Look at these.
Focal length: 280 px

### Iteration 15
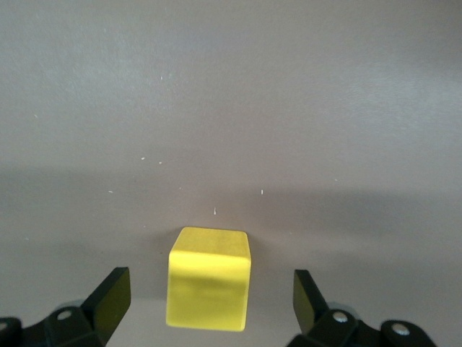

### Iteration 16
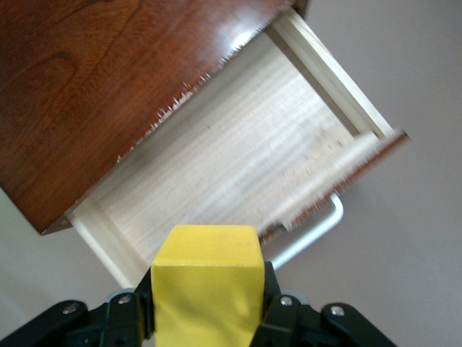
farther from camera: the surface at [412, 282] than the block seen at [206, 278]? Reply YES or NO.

YES

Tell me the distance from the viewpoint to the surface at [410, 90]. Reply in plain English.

Looks like 0.421 metres.

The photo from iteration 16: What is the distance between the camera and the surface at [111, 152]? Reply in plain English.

0.262 metres, roughly.

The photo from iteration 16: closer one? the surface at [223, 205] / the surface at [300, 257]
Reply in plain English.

Looks like the surface at [223, 205].

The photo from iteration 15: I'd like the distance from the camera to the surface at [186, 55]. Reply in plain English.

That's 0.191 metres.

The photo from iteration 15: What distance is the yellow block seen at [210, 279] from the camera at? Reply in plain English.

Maybe 0.163 metres.

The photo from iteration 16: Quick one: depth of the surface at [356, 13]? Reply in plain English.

Estimated at 0.426 metres.

